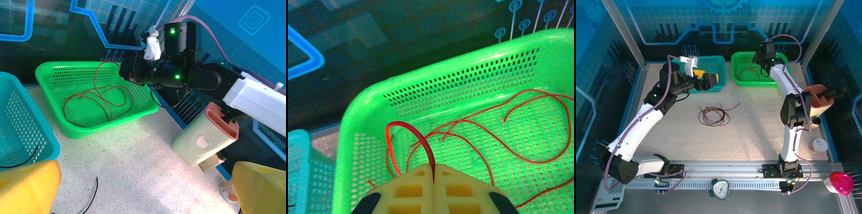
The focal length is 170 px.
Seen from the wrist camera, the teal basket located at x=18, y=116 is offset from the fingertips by 30.2 centimetres to the left.
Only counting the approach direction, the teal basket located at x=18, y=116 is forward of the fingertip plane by 28.0 centimetres.
